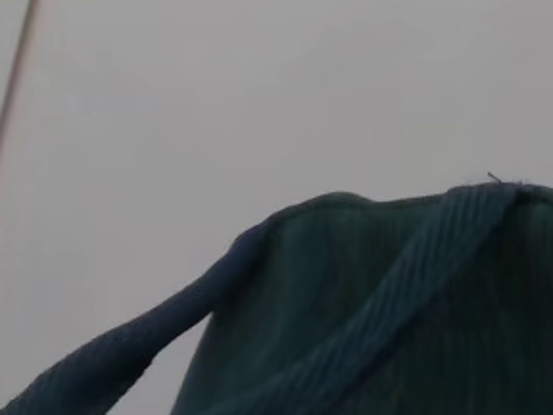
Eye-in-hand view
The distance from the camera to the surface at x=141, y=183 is 19.9 inches.
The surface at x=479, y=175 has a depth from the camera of 25.6 inches.
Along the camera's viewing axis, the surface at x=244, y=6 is 20.6 inches out.
